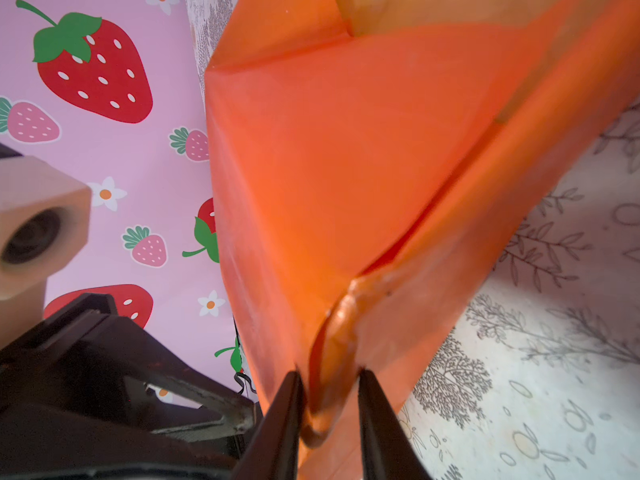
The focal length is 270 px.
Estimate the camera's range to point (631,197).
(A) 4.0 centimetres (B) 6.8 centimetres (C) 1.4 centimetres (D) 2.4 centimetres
(B)
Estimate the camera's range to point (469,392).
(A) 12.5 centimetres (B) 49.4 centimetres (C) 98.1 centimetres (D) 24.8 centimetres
(A)
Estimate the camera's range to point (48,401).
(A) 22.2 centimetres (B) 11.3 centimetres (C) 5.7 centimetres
(B)
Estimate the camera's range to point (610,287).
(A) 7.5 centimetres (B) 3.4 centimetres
(A)
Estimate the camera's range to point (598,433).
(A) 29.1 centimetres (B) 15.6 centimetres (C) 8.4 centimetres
(C)
